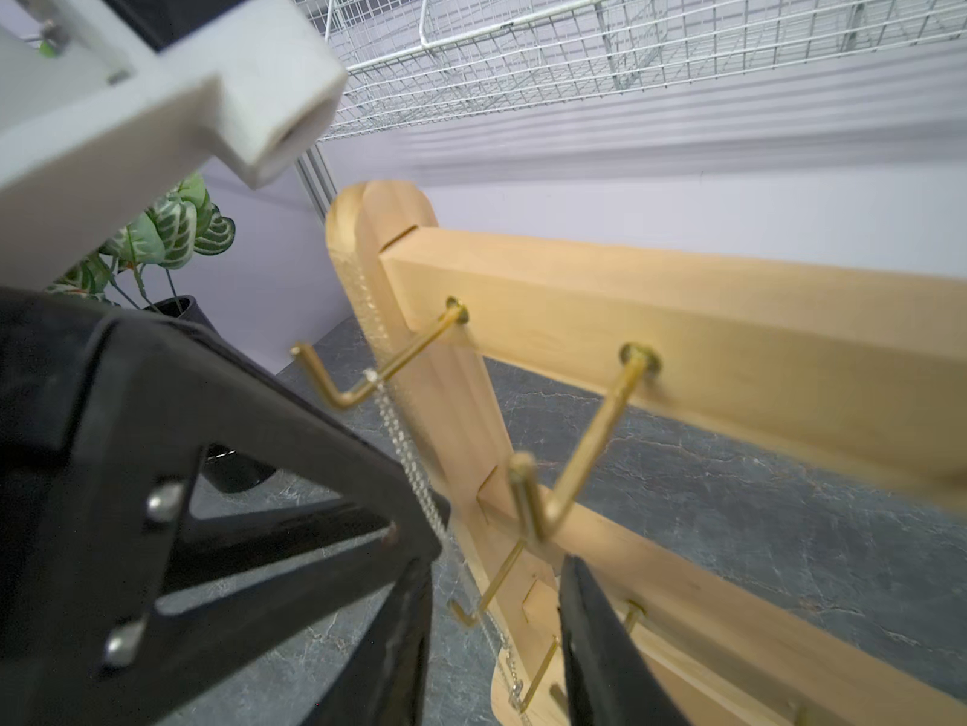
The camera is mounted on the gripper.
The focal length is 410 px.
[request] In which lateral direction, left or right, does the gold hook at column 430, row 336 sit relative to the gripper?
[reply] Left, that's it.
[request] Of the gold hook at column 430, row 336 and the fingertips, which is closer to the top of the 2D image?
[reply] The gold hook at column 430, row 336 is nearer the top of the 2D image than the fingertips.
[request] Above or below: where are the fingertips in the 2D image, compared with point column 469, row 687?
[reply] In the 2D image, the fingertips are above point column 469, row 687.
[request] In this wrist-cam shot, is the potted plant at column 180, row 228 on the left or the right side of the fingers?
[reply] For the potted plant at column 180, row 228, it's left.
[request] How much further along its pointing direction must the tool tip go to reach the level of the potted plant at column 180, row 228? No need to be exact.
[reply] About 11 in.
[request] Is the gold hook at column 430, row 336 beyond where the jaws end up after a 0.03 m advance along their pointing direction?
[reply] nope
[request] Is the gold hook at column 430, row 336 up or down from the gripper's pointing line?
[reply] You'd move up.
